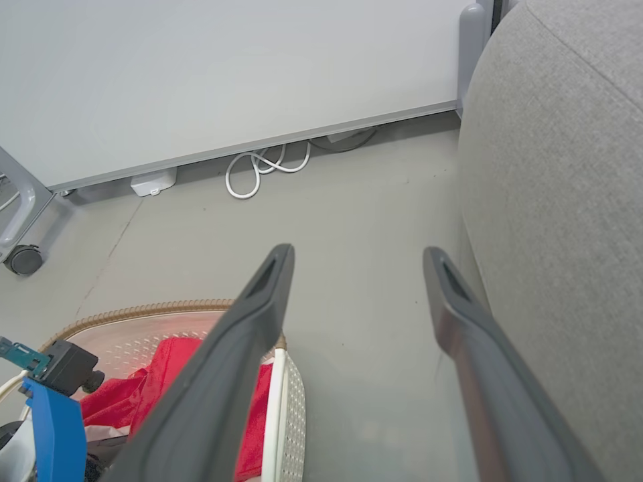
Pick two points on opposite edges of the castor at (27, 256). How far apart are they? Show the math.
Physical span ≈ 6.7 cm
Edge pixels: (12, 272), (37, 246)
Span in the image = √((37 − 12)² + (272 − 246)²) = 36 px
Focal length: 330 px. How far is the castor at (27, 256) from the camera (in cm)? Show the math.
Distance = focal length × physical span ÷ span in the image = 330 × 6.7 ÷ 36 = 61.4 cm
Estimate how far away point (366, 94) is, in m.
0.617
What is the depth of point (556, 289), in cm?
18.2
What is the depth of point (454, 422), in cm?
37.4
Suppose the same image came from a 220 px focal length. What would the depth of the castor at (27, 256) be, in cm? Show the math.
Distance = focal length × physical span ÷ span in the image = 220 × 6.7 ÷ 36 = 40.9 cm
